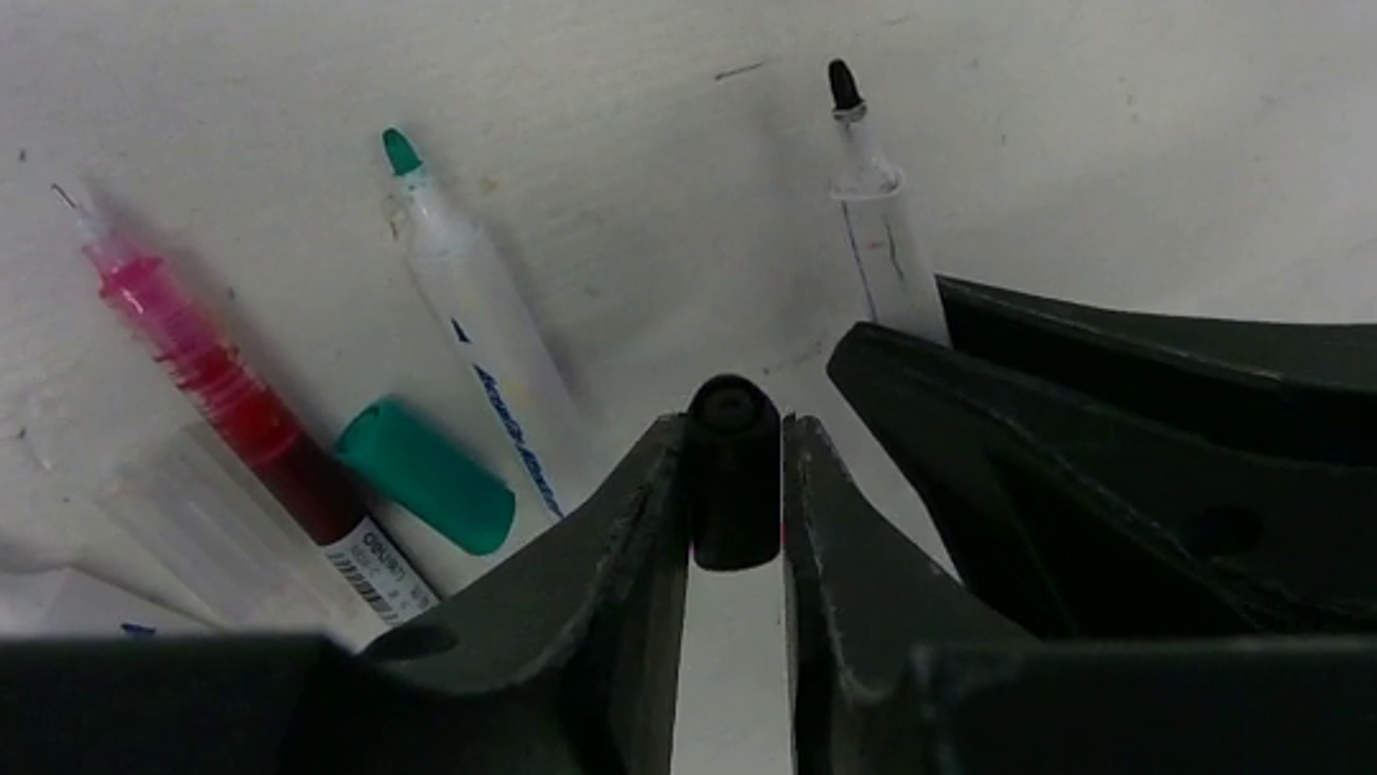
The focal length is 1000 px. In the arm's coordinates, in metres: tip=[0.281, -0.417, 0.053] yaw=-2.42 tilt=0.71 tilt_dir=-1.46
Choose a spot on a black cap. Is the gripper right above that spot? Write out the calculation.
Black cap: pixel (733, 424)
Spot straight below the gripper: (658, 341)
Gap right in the image ≈ -0.009 m (measured in the arm's xy plane; from this camera angle, the point appears right of the landing spot)
Gap up in the image ≈ 0.009 m (measured in the arm's xy plane; from this camera angle, the point appears below the landing spot)
Image right, in the arm's axes = (cos(yaw), sin(yaw)) = (cos(-2.42), sin(-2.42)) = (-0.751, -0.661)
Image up, in the arm's axes = (-sin(yaw), cos(yaw)) = (0.661, -0.751)
Move = gap right * image right + gap up * image up = -0.009 * (-0.751, -0.661) + 0.009 * (0.661, -0.751) = (0.013, -0.001) m
Goal = tip + move = (0.281, -0.417) + (0.013, -0.001) = (0.294, -0.418) m
Distance to move = sqrt(0.013^2 + (-0.001)^2) = 0.013 m
Lined up (within 0.02 m)? 0.013 < 0.02, so yes
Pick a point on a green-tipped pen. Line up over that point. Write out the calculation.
Green-tipped pen: pixel (480, 314)
Spot straight below the gripper: (658, 341)
Gap right in the image ≈ -0.031 m
Gap up in the image ≈ 0.010 m
Image right, in the arm's axes = (cos(yaw), sin(yaw)) = (cos(-2.42), sin(-2.42)) = (-0.751, -0.661)
Image up, in the arm's axes = (-sin(yaw), cos(yaw)) = (0.661, -0.751)
Move = gap right * image right + gap up * image up = -0.031 * (-0.751, -0.661) + 0.010 * (0.661, -0.751) = (0.030, 0.013) m
Goal = tip + move = (0.281, -0.417) + (0.030, 0.013) = (0.311, -0.404) m
Distance to move = sqrt(0.030^2 + 0.013^2) = 0.033 m
Lined up already (within 0.02 m)? 0.033 >= 0.02, so no
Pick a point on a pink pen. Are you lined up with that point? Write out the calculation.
Pink pen: pixel (200, 368)
Spot straight below the gripper: (658, 341)
Gap right in the image ≈ -0.071 m
Gap up in the image ≈ 0.010 m (measured in the arm's xy plane; from this camera angle, the point appears below the landing spot)
Image right, in the arm's axes = (cos(yaw), sin(yaw)) = (cos(-2.42), sin(-2.42)) = (-0.751, -0.661)
Image up, in the arm's axes = (-sin(yaw), cos(yaw)) = (0.661, -0.751)
Move = gap right * image right + gap up * image up = -0.071 * (-0.751, -0.661) + 0.010 * (0.661, -0.751) = (0.060, 0.039) m
Goal = tip + move = (0.281, -0.417) + (0.060, 0.039) = (0.341, -0.378) m
Distance to move = sqrt(0.060^2 + 0.039^2) = 0.072 m
Lined up (within 0.02 m)? 0.072 >= 0.02, so no
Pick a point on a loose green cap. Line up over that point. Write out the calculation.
Loose green cap: pixel (424, 475)
Spot straight below the gripper: (658, 341)
Gap right in the image ≈ -0.042 m
Gap up in the image ≈ -0.015 m
Image right, in the arm's axes = (cos(yaw), sin(yaw)) = (cos(-2.42), sin(-2.42)) = (-0.751, -0.661)
Image up, in the arm's axes = (-sin(yaw), cos(yaw)) = (0.661, -0.751)
Move = gap right * image right + gap up * image up = -0.042 * (-0.751, -0.661) + (-0.015) * (0.661, -0.751) = (0.022, 0.039) m
Goal = tip + move = (0.281, -0.417) + (0.022, 0.039) = (0.303, -0.378) m
Distance to move = sqrt(0.022^2 + 0.039^2) = 0.045 m
Lined up already (within 0.02 m)? 0.045 >= 0.02, so no
